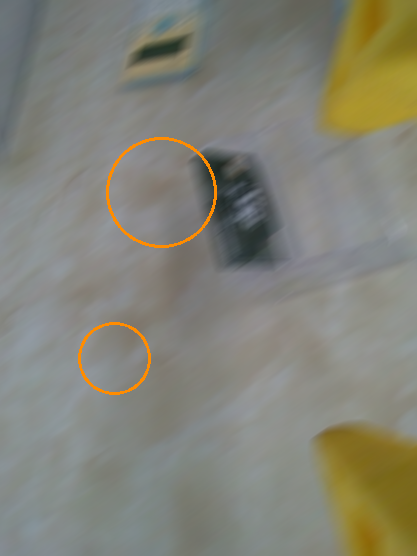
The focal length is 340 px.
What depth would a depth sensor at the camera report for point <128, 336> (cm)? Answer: 28.6 centimetres
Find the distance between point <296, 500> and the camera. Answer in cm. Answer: 21.4 centimetres
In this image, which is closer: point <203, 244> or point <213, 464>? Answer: point <213, 464>
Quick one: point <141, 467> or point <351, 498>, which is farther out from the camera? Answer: point <141, 467>
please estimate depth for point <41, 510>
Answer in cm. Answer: 26.9 centimetres
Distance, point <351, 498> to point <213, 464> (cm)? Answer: 18.7 centimetres
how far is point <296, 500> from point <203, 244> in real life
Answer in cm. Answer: 19.5 centimetres
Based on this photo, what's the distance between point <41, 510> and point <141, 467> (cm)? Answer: 9.6 centimetres
